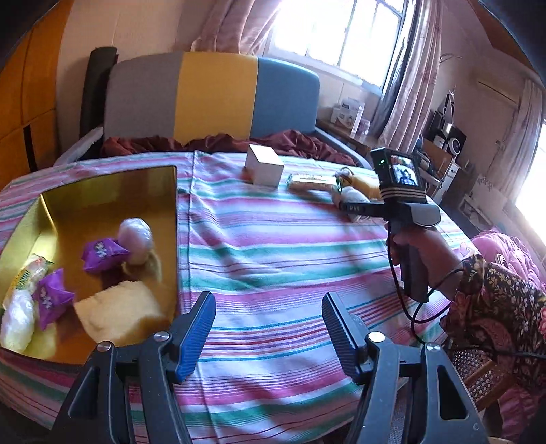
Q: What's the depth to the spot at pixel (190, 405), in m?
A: approx. 0.115 metres
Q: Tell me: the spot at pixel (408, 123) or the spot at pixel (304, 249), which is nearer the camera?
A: the spot at pixel (304, 249)
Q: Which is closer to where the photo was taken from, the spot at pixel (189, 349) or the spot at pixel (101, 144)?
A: the spot at pixel (189, 349)
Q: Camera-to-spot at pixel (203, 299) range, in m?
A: approx. 0.099 metres
